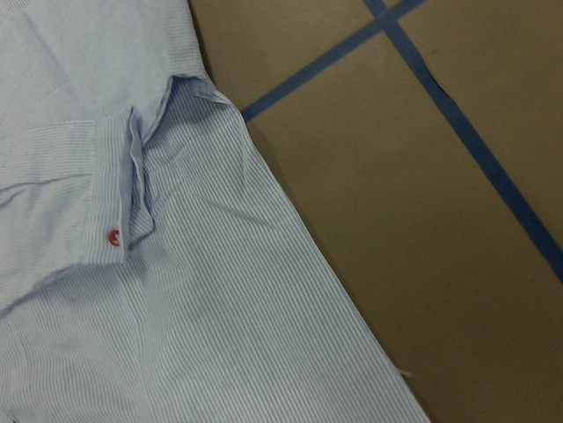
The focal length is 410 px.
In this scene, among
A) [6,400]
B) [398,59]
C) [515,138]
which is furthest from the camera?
[6,400]

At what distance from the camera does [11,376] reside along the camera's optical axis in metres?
0.317

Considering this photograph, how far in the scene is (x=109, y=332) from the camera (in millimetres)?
296

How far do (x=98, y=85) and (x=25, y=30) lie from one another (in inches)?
4.13

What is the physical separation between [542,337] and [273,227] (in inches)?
6.51

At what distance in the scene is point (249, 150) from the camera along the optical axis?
0.910 feet

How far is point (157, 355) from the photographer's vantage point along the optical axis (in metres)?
0.274

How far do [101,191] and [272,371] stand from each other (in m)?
0.180

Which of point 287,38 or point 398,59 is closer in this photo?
point 398,59

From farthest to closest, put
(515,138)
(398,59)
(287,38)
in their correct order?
(287,38)
(398,59)
(515,138)

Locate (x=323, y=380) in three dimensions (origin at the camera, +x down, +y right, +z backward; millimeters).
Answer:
(103, 25, -248)

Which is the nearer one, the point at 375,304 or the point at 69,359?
the point at 375,304

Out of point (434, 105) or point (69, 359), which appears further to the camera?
point (69, 359)

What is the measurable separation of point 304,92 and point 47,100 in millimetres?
221

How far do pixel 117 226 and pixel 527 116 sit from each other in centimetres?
27.6

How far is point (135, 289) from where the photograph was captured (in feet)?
0.962

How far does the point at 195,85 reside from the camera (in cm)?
28.8

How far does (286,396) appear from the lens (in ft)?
0.837

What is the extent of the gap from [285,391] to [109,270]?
15.5cm

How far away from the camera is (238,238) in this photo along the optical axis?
0.909 ft

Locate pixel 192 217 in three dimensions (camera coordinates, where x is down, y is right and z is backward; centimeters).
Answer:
(0.5, -6.4, -28.7)

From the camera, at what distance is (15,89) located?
1.161ft

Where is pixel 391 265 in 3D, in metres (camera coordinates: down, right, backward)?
(0.034, 0.066, -0.247)
